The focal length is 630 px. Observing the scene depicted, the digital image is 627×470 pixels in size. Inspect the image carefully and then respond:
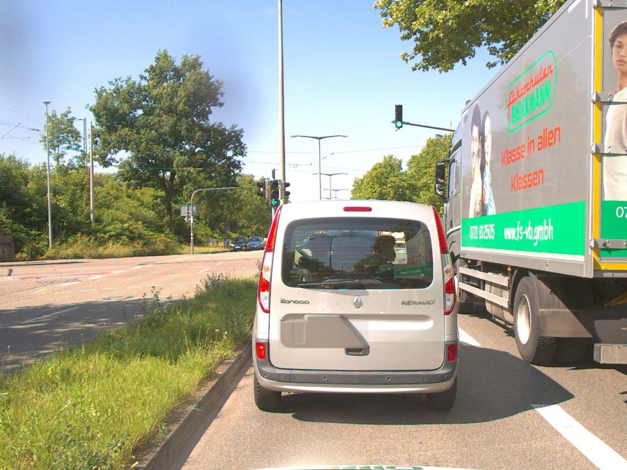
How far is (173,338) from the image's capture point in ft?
24.6

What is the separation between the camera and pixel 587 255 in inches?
229

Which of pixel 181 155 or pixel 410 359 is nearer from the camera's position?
pixel 410 359

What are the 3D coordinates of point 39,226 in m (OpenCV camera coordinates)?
(-19.31, -0.60, 45.55)

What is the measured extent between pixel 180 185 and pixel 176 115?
25.3ft

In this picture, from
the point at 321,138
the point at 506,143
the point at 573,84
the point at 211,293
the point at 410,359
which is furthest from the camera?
the point at 321,138

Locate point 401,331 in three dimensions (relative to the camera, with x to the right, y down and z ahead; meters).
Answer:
(0.69, 0.72, 4.91)

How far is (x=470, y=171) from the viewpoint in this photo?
11.0 m

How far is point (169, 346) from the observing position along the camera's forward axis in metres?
6.74

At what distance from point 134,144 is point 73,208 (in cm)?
1535

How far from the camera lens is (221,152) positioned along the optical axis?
73.0 metres

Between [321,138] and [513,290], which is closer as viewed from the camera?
[513,290]

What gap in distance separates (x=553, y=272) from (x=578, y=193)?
1657 millimetres

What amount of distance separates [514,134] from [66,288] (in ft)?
57.1

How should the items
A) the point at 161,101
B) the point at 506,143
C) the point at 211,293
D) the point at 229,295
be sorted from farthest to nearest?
the point at 161,101 → the point at 211,293 → the point at 229,295 → the point at 506,143

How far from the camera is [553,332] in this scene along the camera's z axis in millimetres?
6869

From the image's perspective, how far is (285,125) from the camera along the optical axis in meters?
23.5

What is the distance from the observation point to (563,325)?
683 cm

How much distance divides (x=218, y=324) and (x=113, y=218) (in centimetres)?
4443

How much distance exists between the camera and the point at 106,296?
689 inches

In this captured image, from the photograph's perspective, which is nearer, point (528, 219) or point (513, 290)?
point (528, 219)

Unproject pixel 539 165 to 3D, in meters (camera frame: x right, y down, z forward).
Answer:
(2.59, -0.75, 7.15)

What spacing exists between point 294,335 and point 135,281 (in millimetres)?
19671
